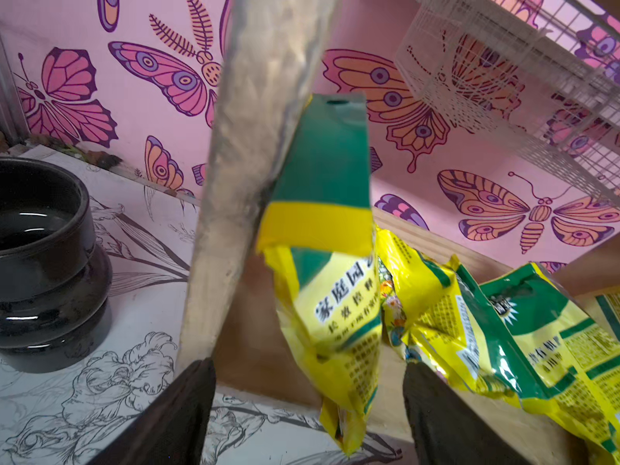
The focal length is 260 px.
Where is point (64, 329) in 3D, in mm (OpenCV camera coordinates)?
(-208, 78, 222)

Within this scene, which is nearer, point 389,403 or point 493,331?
point 389,403

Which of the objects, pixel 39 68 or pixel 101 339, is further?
pixel 39 68

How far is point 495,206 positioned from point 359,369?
0.49m

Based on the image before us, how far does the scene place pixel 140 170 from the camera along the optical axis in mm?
486

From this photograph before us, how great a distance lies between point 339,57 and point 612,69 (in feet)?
1.03

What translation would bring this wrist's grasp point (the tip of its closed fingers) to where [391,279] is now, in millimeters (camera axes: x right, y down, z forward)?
(50, -22, 64)

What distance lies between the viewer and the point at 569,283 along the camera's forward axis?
30.4 centimetres

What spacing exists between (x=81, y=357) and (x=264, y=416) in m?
0.20

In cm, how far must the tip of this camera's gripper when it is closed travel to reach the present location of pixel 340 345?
2.4

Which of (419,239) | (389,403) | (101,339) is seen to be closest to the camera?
(389,403)

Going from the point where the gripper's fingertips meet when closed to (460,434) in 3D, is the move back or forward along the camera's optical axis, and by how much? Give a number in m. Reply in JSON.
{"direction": "back", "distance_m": 0.034}

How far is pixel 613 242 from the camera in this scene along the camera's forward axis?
0.942 feet

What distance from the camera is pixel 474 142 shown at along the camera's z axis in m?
0.39

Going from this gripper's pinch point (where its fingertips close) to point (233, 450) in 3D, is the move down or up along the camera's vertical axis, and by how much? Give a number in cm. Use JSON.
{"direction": "down", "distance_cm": 16.7}

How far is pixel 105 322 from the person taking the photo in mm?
289

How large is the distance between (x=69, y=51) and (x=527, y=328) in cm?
64.0

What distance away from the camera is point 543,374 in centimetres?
18.6

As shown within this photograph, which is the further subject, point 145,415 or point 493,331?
point 493,331

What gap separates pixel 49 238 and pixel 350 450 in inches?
8.54

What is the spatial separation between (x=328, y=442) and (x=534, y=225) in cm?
49.2

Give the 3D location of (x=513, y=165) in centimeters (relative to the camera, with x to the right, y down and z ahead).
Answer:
(32.4, -10.0, 41.3)

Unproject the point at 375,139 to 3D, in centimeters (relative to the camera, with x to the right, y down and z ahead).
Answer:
(9.9, -13.4, 39.5)

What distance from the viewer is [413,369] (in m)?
0.09

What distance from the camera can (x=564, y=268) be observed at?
317 millimetres

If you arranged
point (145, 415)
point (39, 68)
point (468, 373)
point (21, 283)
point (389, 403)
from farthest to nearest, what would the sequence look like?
point (39, 68) > point (21, 283) > point (389, 403) > point (468, 373) > point (145, 415)

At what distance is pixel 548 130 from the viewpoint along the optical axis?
0.38 metres
